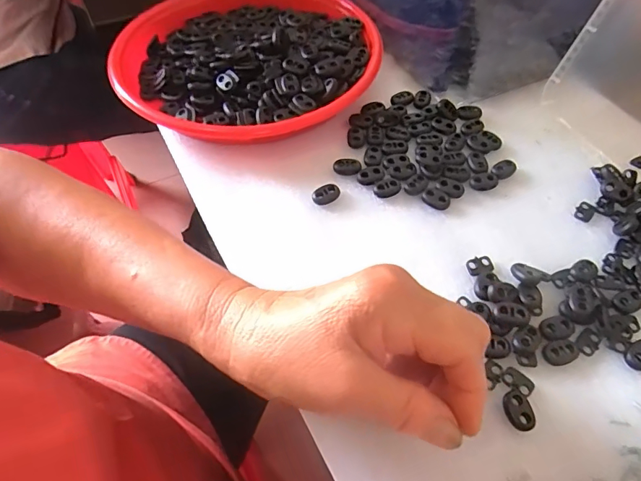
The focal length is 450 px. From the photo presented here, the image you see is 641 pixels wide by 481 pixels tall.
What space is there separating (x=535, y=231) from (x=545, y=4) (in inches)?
10.56

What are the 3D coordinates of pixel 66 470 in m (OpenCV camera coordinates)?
(-0.109, 0.099, 0.194)

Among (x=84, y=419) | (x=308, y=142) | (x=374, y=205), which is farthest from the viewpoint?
(x=308, y=142)

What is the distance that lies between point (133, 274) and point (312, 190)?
147 millimetres

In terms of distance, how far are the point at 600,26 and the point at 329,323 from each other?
32.4 centimetres

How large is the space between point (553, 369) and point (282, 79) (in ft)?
0.945

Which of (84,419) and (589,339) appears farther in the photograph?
(589,339)

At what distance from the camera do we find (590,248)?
0.314 metres

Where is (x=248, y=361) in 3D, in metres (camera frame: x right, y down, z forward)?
(-0.033, 0.055, 0.204)

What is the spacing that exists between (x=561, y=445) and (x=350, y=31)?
361 mm

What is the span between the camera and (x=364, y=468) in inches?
9.41

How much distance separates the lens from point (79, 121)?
787mm

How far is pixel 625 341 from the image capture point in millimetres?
273

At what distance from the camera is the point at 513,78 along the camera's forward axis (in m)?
0.401

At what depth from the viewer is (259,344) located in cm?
20.2

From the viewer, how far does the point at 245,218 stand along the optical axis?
0.345 meters

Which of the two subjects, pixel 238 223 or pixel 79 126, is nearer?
pixel 238 223

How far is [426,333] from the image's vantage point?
19.1cm

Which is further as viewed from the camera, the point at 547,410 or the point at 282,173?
the point at 282,173

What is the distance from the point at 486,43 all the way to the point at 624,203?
0.182 metres

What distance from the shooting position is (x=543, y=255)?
1.022 ft

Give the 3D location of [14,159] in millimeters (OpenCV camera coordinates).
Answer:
(-198, -52, 295)

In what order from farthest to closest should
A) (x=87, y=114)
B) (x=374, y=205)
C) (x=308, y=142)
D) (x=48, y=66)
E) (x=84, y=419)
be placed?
(x=87, y=114) → (x=48, y=66) → (x=308, y=142) → (x=374, y=205) → (x=84, y=419)
